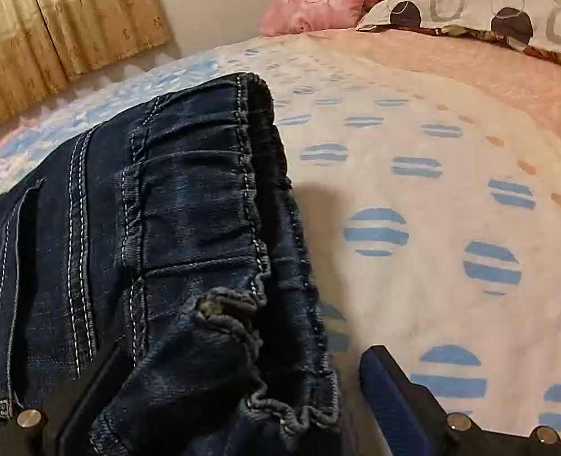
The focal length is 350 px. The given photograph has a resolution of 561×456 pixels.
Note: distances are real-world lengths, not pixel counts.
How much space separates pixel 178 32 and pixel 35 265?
2.259 metres

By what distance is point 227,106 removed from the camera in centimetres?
14.0

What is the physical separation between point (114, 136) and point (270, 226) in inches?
3.42

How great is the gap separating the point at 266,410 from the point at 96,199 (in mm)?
109

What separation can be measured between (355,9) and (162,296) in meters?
1.018

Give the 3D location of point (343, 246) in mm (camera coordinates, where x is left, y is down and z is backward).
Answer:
(-27, 8, -149)

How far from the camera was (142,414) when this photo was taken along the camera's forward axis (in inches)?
2.79

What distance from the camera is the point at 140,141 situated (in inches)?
5.33

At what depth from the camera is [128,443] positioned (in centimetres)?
6.9

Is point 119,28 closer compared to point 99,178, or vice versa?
point 99,178

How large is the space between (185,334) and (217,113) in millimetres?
97

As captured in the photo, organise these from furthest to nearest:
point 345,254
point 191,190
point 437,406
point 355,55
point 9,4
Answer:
point 9,4, point 355,55, point 345,254, point 191,190, point 437,406

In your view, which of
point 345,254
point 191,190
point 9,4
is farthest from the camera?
point 9,4

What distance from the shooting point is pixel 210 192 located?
121 millimetres

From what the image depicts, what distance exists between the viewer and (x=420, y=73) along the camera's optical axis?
34.2cm

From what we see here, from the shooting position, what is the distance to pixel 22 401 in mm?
85

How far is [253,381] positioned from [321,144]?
174 mm

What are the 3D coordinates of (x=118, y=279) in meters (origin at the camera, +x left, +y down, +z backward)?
(0.056, 0.017, -0.110)

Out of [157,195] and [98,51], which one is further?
[98,51]

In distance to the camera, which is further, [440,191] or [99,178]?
[440,191]

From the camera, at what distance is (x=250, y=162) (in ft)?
0.421

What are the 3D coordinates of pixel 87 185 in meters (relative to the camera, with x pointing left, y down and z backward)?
(0.084, -0.020, -0.135)

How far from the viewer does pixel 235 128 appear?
5.30 inches
